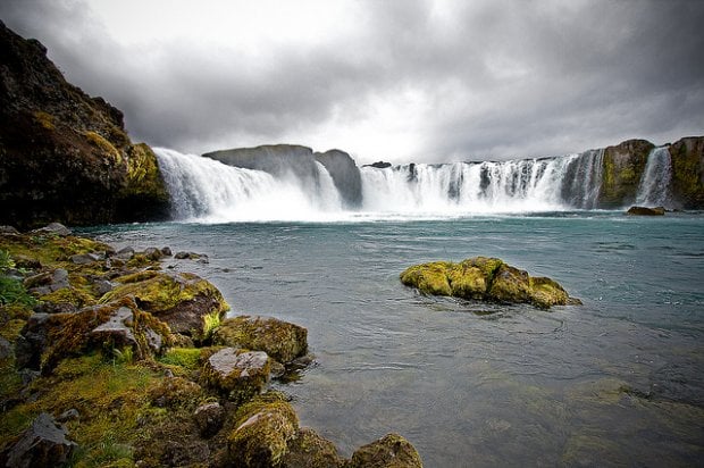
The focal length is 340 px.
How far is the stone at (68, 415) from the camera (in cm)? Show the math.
Endpoints: (57, 418), (80, 414)
Actual size ≈ 21.0 cm
Size in the image = √((80 - 57)² + (418 - 414)²) = 23 px
Distance from the camera = focal length · actual size / size in the image = 340 · 21.0 / 23 = 310.4 cm
